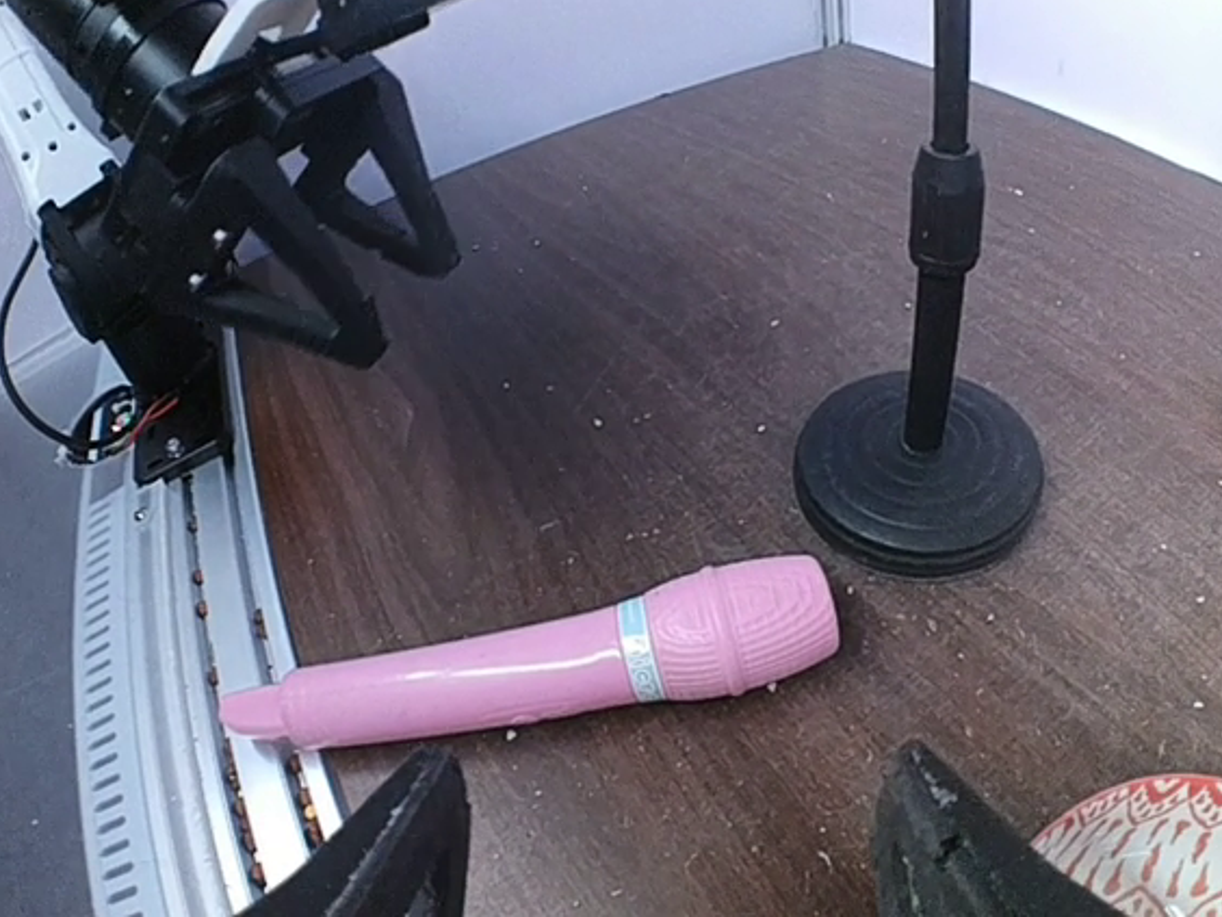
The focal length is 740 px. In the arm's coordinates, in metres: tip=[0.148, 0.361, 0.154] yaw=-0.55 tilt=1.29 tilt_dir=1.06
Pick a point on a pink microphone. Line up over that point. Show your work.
Pink microphone: at (724, 629)
Spot straight below the gripper: below the image
Gap right in the image ~ 0.005 m
Gap up in the image ~ 0.086 m
Image right, in the arm's axes = (cos(yaw), sin(yaw)) = (cos(-0.55), sin(-0.55)) = (0.853, -0.523)
Image up, in the arm's axes = (-sin(yaw), cos(yaw)) = (0.523, 0.853)
Move = gap right * image right + gap up * image up = 0.005 * (0.853, -0.523) + 0.086 * (0.523, 0.853) = (0.049, 0.071) m
Goal = tip + move = (0.148, 0.361) + (0.049, 0.071) = (0.197, 0.432) m
Distance to move = sqrt(0.049**2 + 0.071**2) = 0.086 m
Lined up before moving (within 0.02 m)? 0.086 >= 0.02, so no
